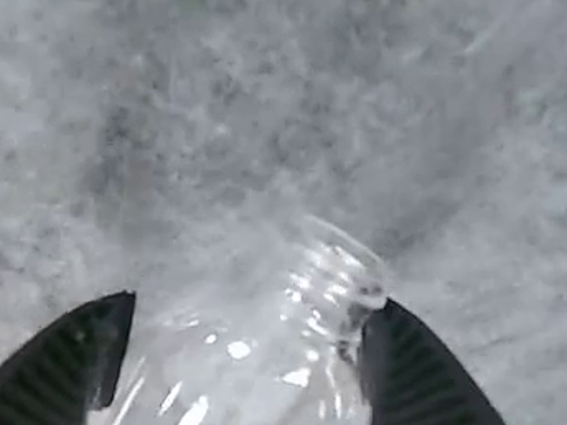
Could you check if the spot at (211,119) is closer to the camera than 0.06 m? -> No.
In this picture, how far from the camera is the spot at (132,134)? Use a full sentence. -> The spot at (132,134) is at a depth of 0.130 m.
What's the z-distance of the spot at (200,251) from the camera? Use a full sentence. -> The photo places the spot at (200,251) at a depth of 0.137 m.
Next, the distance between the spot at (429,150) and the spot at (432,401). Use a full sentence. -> Going straight from the spot at (429,150) to the spot at (432,401) covers 0.043 m.
